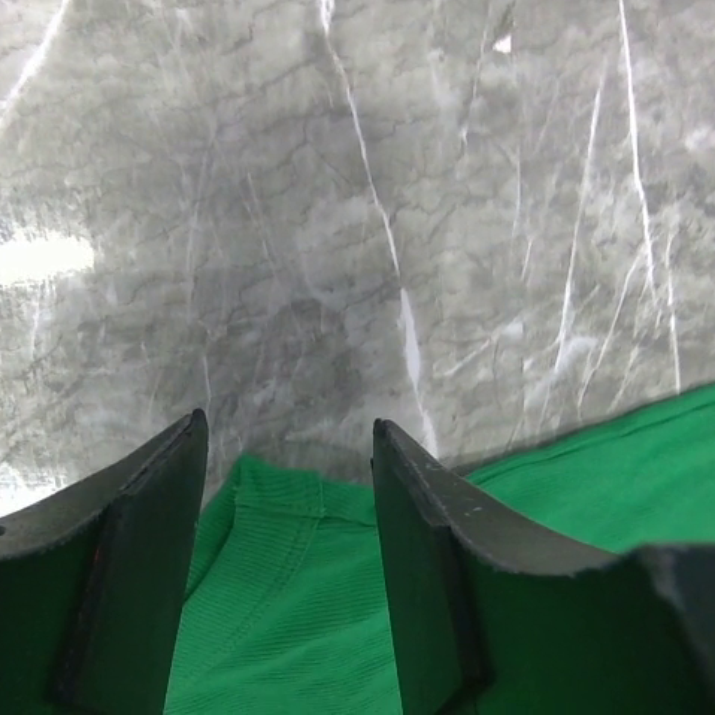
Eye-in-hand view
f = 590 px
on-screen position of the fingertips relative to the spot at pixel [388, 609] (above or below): above
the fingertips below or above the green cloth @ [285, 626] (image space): above
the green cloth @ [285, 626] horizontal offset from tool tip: left by 2mm
